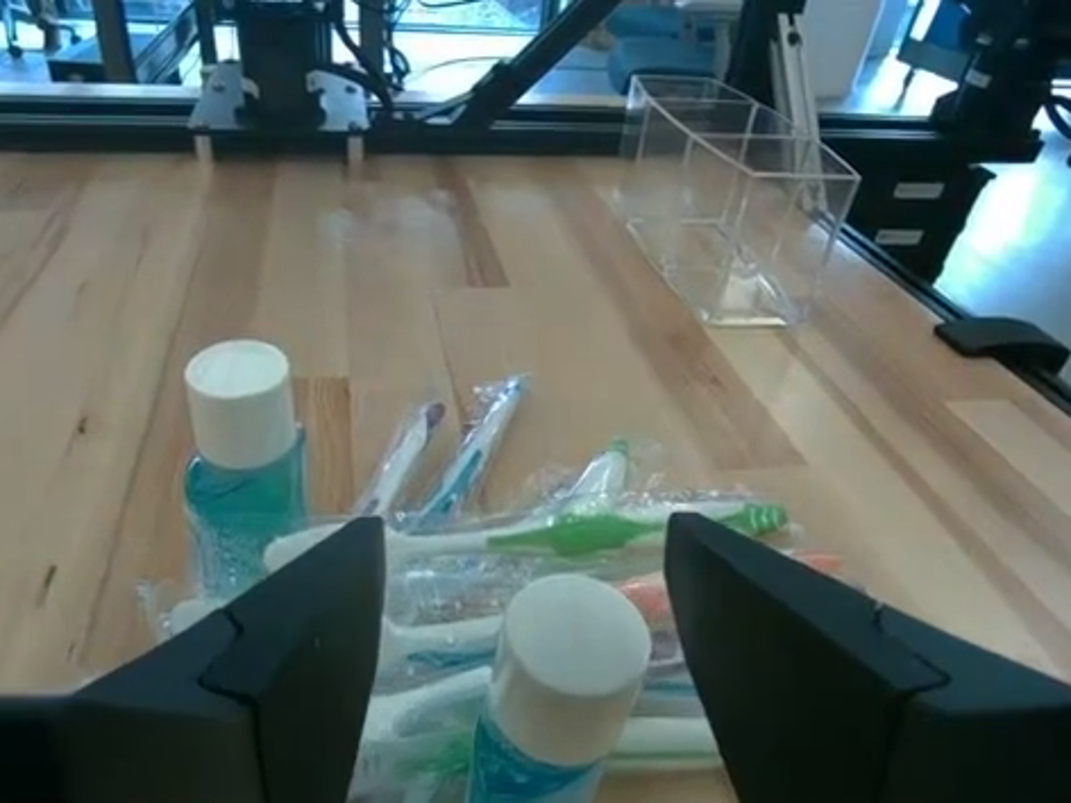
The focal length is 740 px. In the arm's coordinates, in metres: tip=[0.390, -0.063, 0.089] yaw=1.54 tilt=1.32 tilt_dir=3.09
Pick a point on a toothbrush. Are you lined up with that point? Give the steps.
Toothbrush: pixel (627, 529)
Spot straight below the gripper: (526, 602)
Offset right in the image ≈ 0.041 m
Offset up in the image ≈ 0.082 m
Image right, in the arm's axes = (cos(yaw), sin(yaw)) = (cos(1.54), sin(1.54)) = (0.031, 1.000)
Image up, in the arm's axes = (-sin(yaw), cos(yaw)) = (-1.000, 0.031)
Move = offset right · image right + offset up · image up = 0.041 · (0.031, 1.000) + 0.082 · (-1.000, 0.031) = (-0.081, 0.044) m
New position = tip + move = (0.390, -0.063) + (-0.081, 0.044) = (0.309, -0.019) m
Length of the move = √((-0.081)² + 0.044²) = 0.092 m
Lined up (within 0.02 m)? 0.092 ≥ 0.02, so no
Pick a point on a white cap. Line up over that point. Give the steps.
White cap: pixel (239, 373)
Spot straight below the gripper: (526, 602)
Offset right in the image ≈ -0.060 m
Offset up in the image ≈ 0.059 m
Image right, in the arm's axes = (cos(yaw), sin(yaw)) = (cos(1.54), sin(1.54)) = (0.031, 1.000)
Image up, in the arm's axes = (-sin(yaw), cos(yaw)) = (-1.000, 0.031)
Move = offset right · image right + offset up · image up = -0.060 · (0.031, 1.000) + 0.059 · (-1.000, 0.031) = (-0.061, -0.058) m
New position = tip + move = (0.390, -0.063) + (-0.061, -0.058) = (0.329, -0.121) m
Length of the move = √((-0.061)² + (-0.058)²) = 0.084 m
Lined up to begin with (within 0.02 m)? 0.084 ≥ 0.02, so no
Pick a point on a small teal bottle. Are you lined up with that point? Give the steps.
Small teal bottle: pixel (248, 466)
Spot straight below the gripper: (526, 602)
Offset right in the image ≈ -0.059 m
Offset up in the image ≈ 0.053 m
Image right, in the arm's axes = (cos(yaw), sin(yaw)) = (cos(1.54), sin(1.54)) = (0.031, 1.000)
Image up, in the arm's axes = (-sin(yaw), cos(yaw)) = (-1.000, 0.031)
Move = offset right · image right + offset up · image up = -0.059 · (0.031, 1.000) + 0.053 · (-1.000, 0.031) = (-0.055, -0.057) m
New position = tip + move = (0.390, -0.063) + (-0.055, -0.057) = (0.335, -0.120) m
Length of the move = √((-0.055)² + (-0.057)²) = 0.079 m
Lined up (within 0.02 m)? 0.079 ≥ 0.02, so no
